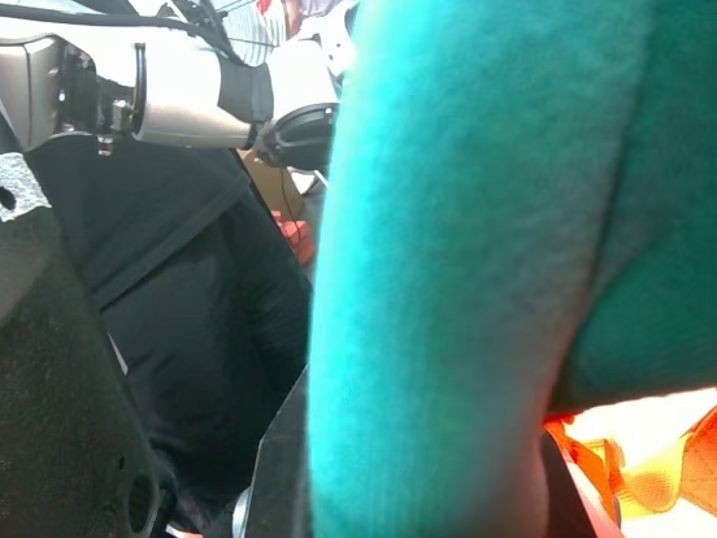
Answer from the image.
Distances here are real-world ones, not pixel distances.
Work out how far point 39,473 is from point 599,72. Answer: 18.5 cm
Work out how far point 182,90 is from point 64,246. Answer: 15.4 cm
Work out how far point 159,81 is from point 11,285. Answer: 18.8 cm
